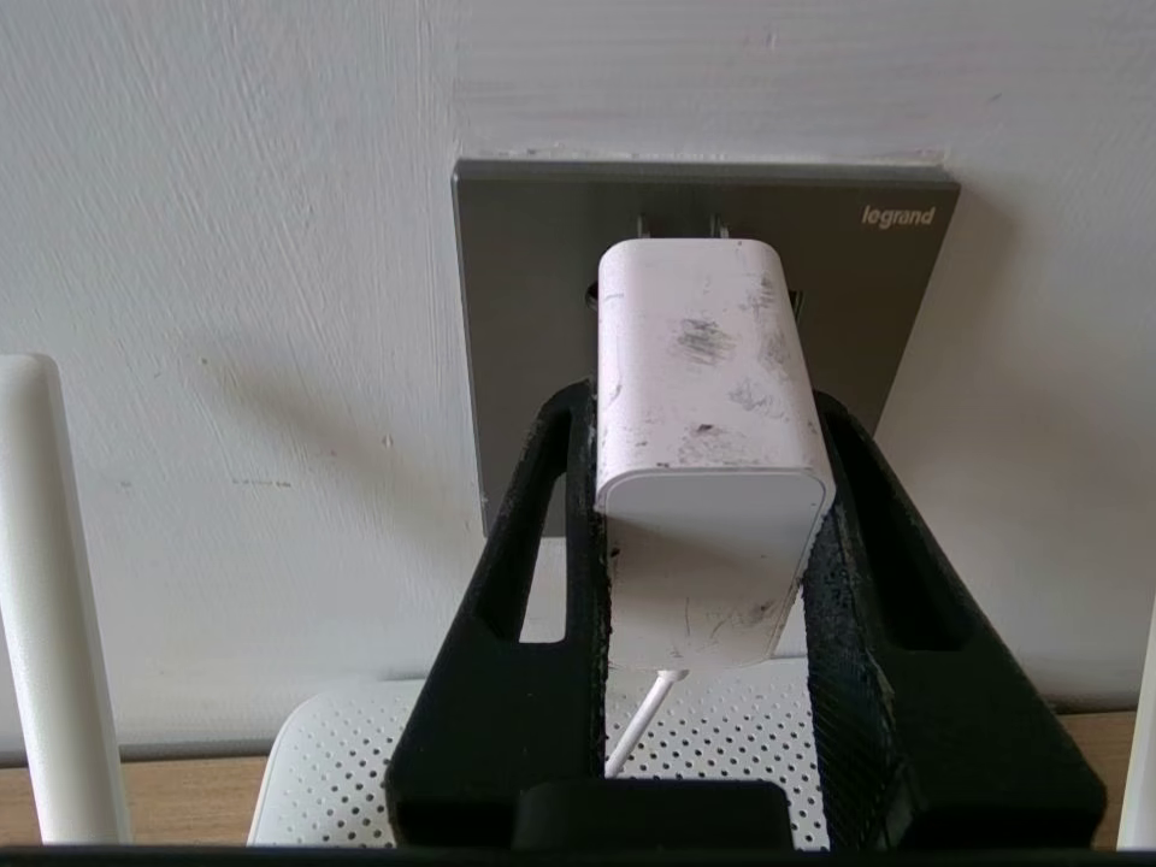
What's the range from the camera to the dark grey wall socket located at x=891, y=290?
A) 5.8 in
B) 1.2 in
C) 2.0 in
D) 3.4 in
A
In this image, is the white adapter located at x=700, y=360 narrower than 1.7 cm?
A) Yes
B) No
B
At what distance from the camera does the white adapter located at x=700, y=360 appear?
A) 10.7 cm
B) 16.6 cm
A
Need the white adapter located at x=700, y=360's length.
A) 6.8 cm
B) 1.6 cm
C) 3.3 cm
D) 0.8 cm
A
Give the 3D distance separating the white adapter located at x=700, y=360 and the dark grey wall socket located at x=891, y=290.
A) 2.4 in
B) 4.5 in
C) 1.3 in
A
